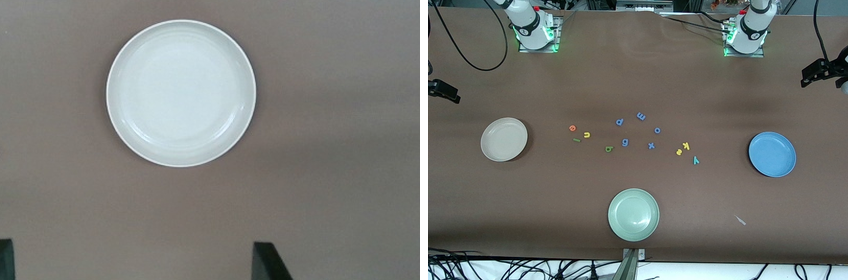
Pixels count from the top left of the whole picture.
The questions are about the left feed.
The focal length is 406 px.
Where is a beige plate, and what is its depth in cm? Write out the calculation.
Position in the image: (181, 93)
Edges: (106, 93), (256, 93)
Apparent size = 256 - 106 = 150 px
Real size ≈ 19.9 cm
Distance from the camera = focal length × real size / apparent size = 406 × 19.9 / 150 = 53.9 cm
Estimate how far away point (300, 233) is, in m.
0.603
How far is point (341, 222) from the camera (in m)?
0.600
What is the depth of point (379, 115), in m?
0.568
